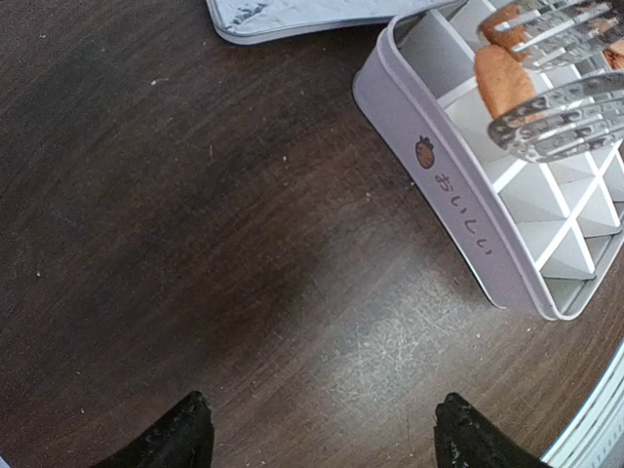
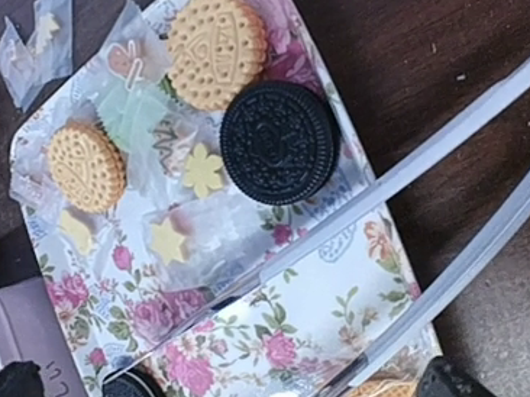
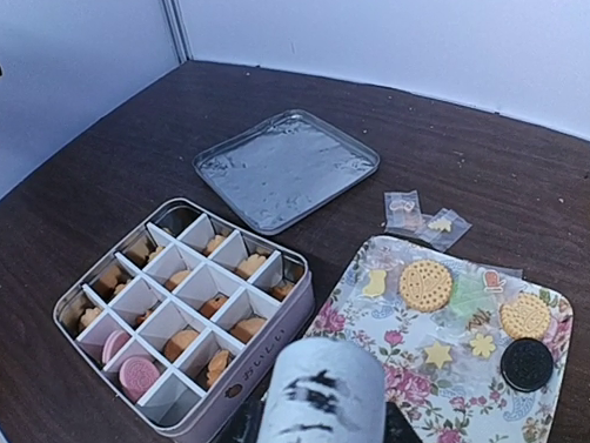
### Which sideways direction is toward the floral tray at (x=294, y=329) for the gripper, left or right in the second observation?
Right

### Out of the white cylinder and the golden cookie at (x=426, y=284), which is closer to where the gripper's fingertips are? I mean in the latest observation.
The white cylinder

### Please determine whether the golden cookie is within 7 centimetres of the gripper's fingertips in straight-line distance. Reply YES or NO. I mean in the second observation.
NO

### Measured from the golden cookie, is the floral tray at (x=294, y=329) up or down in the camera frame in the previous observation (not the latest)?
Down

